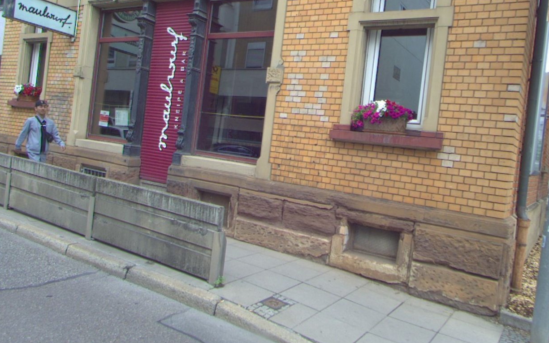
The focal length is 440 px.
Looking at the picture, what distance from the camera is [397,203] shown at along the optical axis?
527cm

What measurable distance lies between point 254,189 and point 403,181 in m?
2.17

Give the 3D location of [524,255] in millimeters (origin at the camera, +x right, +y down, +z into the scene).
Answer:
(2948, 957, 5093)

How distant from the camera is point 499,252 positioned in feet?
14.9

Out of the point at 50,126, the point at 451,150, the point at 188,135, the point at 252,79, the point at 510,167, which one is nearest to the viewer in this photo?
the point at 510,167

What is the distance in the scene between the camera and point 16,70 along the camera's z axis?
34.1 feet

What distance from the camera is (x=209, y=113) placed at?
767 cm

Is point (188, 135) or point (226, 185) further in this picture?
point (188, 135)

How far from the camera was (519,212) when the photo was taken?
519 cm

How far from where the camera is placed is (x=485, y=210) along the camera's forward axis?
4.70 metres

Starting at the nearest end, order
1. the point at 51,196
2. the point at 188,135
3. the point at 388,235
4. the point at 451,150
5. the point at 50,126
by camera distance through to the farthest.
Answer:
1. the point at 451,150
2. the point at 388,235
3. the point at 51,196
4. the point at 188,135
5. the point at 50,126

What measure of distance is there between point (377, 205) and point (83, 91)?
21.5ft

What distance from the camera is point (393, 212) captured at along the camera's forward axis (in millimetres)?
5231

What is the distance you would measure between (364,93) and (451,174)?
1.55 meters

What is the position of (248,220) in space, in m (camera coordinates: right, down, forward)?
(-0.36, 0.68, 6.44)

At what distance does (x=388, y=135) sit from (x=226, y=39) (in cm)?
337

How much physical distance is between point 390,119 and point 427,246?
1.48 m

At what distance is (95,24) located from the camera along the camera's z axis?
9032mm

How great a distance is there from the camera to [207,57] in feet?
24.4

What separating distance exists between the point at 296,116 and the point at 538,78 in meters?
3.04

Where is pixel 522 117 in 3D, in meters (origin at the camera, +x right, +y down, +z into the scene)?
(2.81, -0.59, 4.84)

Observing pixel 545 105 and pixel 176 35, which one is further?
pixel 176 35

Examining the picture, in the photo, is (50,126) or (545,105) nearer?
(545,105)
